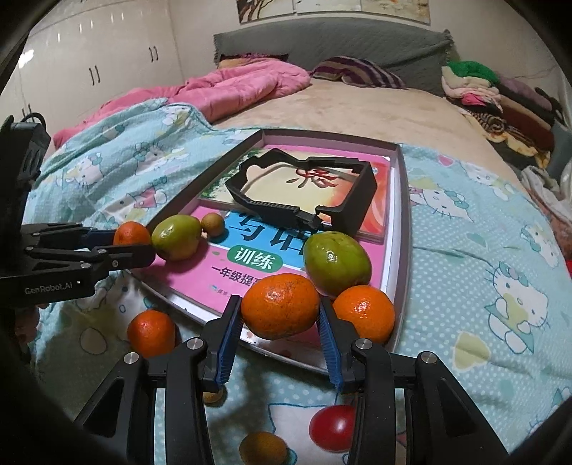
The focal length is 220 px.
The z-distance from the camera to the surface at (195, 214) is 235 millimetres.
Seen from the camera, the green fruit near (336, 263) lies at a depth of 133 millimetres.
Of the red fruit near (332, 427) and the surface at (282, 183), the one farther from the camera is the surface at (282, 183).
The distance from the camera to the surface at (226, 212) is 232 millimetres.
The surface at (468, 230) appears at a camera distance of 177 millimetres.
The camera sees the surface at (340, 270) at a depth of 131 millimetres.
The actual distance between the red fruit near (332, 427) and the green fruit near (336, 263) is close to 96 millimetres.
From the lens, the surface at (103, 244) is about 151 millimetres away.
